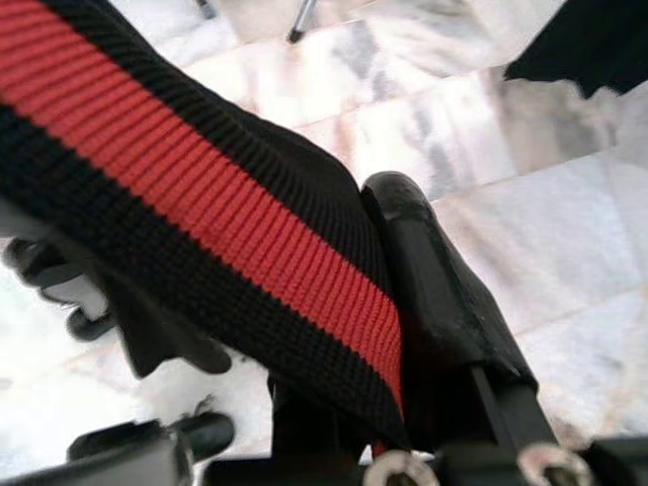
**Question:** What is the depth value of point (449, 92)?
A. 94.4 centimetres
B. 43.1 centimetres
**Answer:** A. 94.4 centimetres

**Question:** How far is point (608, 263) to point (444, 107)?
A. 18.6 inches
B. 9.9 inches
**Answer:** A. 18.6 inches

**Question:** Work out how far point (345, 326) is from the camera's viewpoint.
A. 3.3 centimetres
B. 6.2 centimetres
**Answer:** B. 6.2 centimetres

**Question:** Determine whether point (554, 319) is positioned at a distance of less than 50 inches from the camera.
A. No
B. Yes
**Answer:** B. Yes

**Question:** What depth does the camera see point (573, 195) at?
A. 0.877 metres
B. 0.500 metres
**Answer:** A. 0.877 metres

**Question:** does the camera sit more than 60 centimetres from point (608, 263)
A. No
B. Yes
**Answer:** B. Yes

